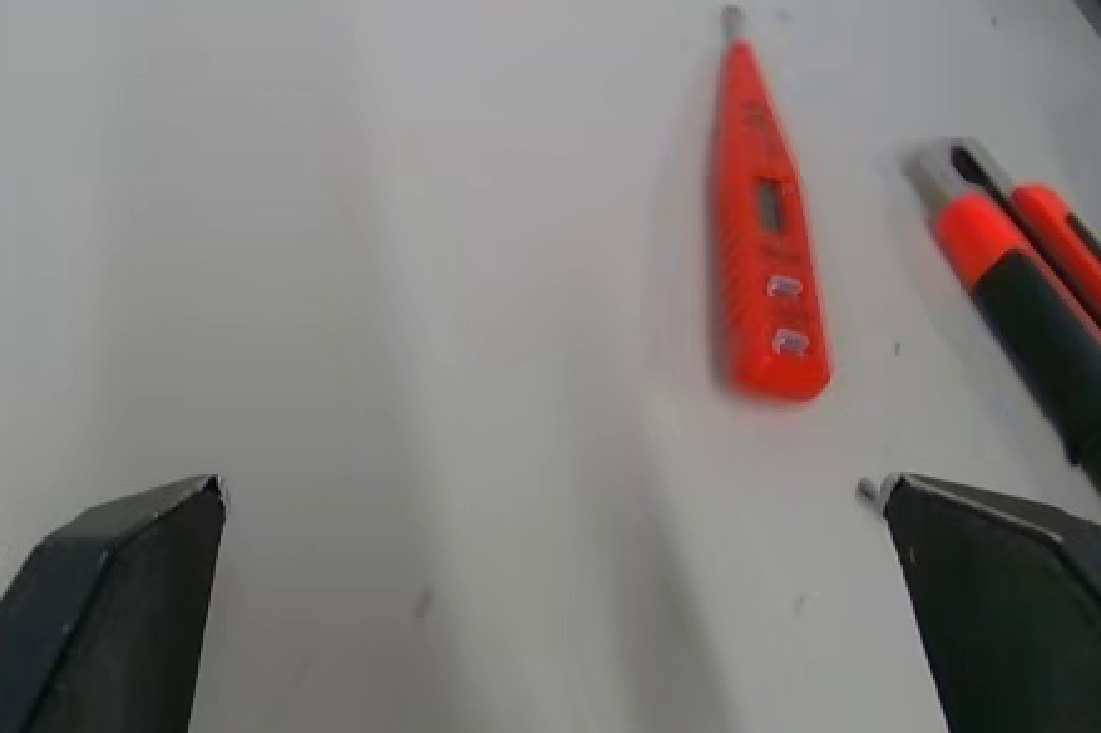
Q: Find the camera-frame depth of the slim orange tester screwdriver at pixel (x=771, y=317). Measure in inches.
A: 6.4 in
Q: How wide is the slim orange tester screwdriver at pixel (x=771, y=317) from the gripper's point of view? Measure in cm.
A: 1.5 cm
